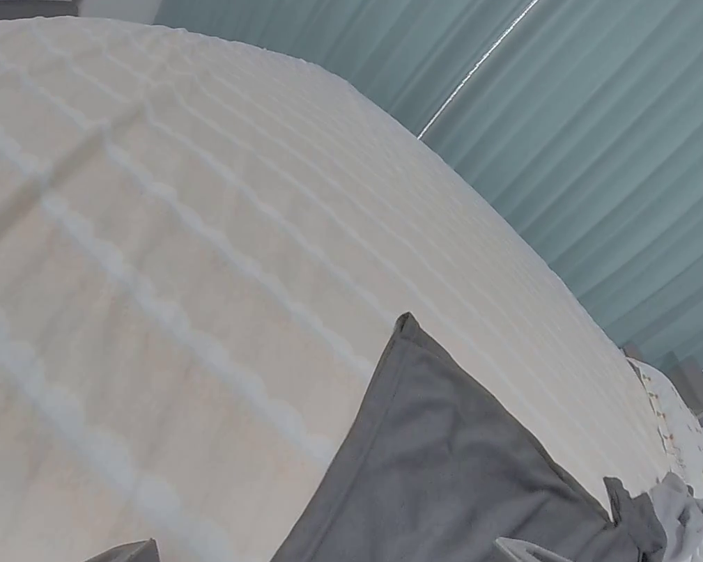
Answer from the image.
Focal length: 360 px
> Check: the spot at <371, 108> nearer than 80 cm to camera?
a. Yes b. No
b. No
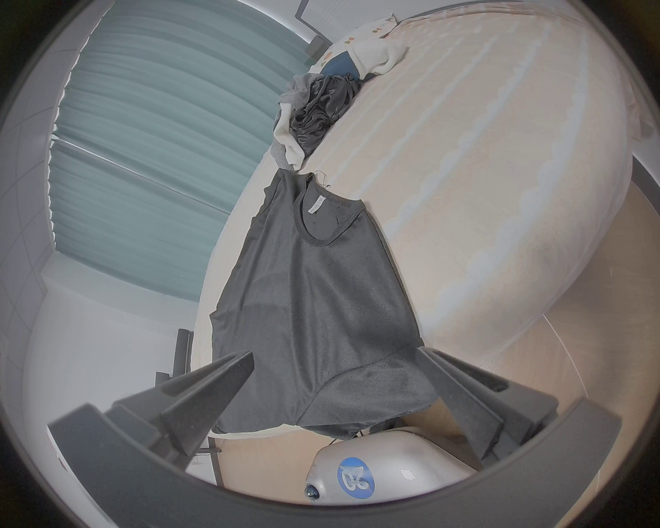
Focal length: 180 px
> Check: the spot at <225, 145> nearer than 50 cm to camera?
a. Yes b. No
b. No
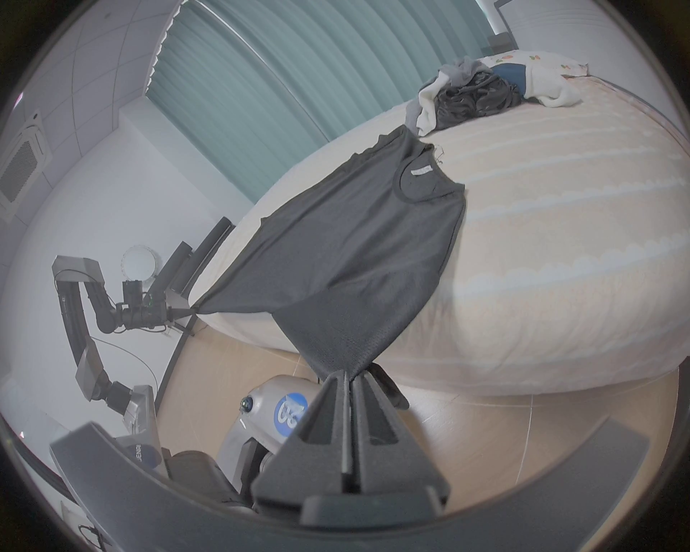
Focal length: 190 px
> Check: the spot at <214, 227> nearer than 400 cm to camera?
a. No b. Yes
b. Yes
